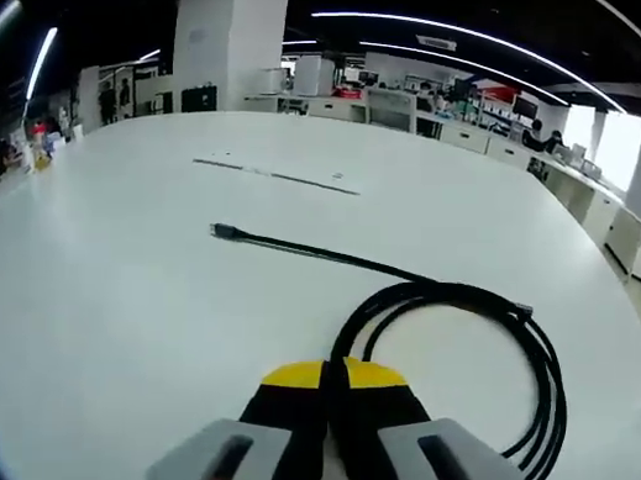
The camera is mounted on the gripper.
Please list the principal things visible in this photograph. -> Cable, thin strip, white table, gripper, pillar, desks, people, ceiling lights
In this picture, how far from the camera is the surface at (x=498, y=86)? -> 4334 millimeters.
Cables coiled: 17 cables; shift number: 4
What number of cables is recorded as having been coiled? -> 17 cables
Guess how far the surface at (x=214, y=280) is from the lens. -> 180 millimeters.
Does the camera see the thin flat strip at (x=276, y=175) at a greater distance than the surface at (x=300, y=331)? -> Yes.
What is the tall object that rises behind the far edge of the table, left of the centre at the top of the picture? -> It is a white pillar.
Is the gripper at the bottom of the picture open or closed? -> The gripper appears to be closed, with its yellow-tipped jaws nearly touching.
